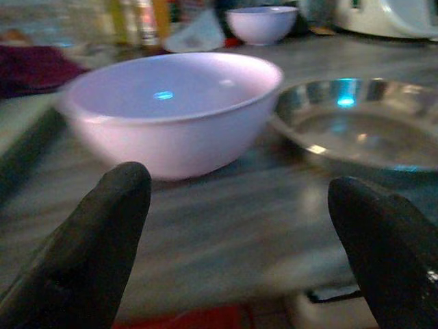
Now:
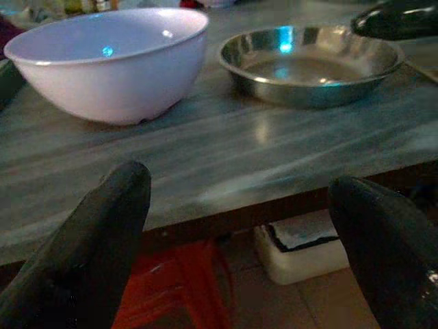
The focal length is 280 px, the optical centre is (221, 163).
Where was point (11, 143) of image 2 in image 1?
[54, 189]
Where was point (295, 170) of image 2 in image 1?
hidden
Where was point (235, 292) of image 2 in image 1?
out of view
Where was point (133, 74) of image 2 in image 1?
[192, 138]
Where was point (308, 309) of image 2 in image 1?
out of view
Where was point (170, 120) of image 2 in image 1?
[221, 179]
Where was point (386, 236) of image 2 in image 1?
on the gripper
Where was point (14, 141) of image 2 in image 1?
[57, 186]
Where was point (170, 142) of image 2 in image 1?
[220, 207]
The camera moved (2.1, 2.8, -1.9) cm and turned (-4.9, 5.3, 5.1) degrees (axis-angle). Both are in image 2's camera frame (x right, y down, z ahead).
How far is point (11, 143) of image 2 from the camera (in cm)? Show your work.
In image 1: (54, 189)
Lens distortion: small
Corrected for the turn = (54, 189) rotated by (4.9, -5.3, -5.1) degrees = (20, 183)
Shift in y = 183 - 143 = 40 px
Pixels from centre = 183 - 163 = 20 px
Depth = (focal length * move down - pixels from centre * move ahead) / shift = (280 * 2.8 - 20 * (-1.9)) / 40 = (784 - (-38)) / 40 = 822 / 40 = 20.6 cm
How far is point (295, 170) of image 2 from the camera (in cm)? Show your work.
In image 1: hidden, so can't triangulate
Estimated depth: about 16.6 cm
